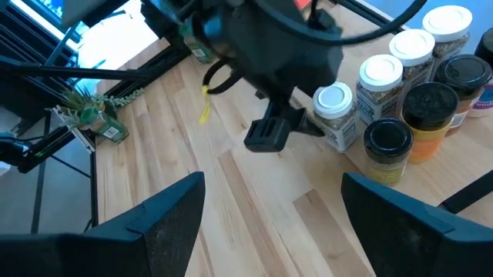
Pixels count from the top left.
Input: From this photo, how wide is the green-lidded jar at pixel [103, 124]?
Output: Around 51 mm.
Input: Need depth of the small jar at pixel [387, 137] from the camera.
Output: Around 247 mm.
Input: For the green-lidded jar at pixel [103, 124] and the white-lidded jar at pixel [334, 107], whose distance to the camera is larger?
Output: The green-lidded jar.
